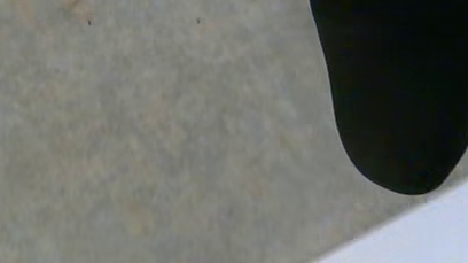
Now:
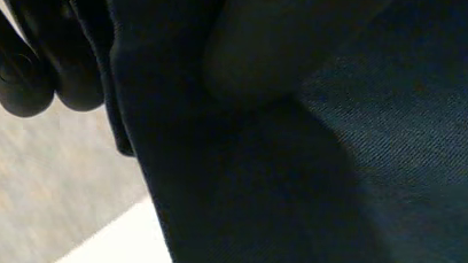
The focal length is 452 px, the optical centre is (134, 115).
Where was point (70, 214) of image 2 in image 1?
[231, 251]
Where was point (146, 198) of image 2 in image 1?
[341, 243]
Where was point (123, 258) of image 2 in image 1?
out of view
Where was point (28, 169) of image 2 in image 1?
[179, 182]
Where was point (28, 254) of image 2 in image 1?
out of view
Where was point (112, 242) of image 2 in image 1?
out of view
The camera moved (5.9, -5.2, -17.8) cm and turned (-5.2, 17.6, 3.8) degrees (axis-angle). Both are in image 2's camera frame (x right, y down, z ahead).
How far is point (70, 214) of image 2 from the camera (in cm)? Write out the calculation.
Same point in image 1: (231, 251)
Lens distortion: small
Without the rotation = (231, 251) rotated by (5.2, -17.6, -3.8) degrees = (97, 203)
Parallax in x = 97 - 70 = 27 px
Pixels from centre = 97 - 134 = -37 px
Depth = (focal length · move right - pixels from centre · move ahead) / parallax = (452 · 5.9 - (-37) · (-17.8)) / 27 = (2666.8 - 658.6) / 27 = 2008.2 / 27 = 74.4 cm
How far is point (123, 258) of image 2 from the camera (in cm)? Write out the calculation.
Same point in image 1: out of view, so can't triangulate
Estimated depth ≈ 67.2 cm
